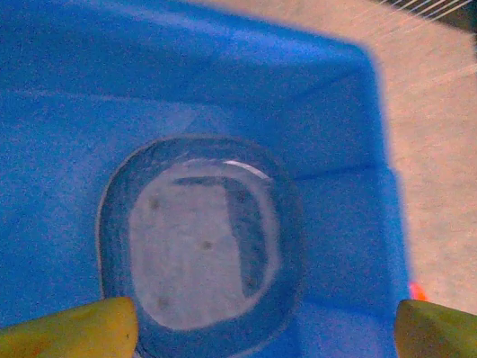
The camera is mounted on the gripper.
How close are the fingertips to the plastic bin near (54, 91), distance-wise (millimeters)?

About 174 millimeters.

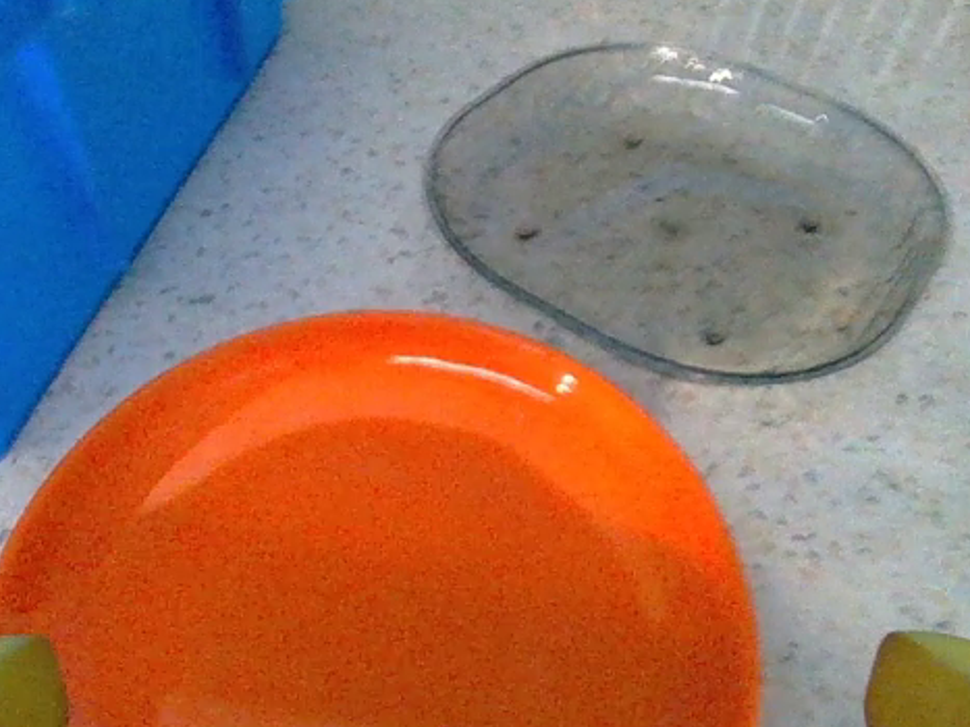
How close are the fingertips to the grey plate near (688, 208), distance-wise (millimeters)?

About 207 millimeters.

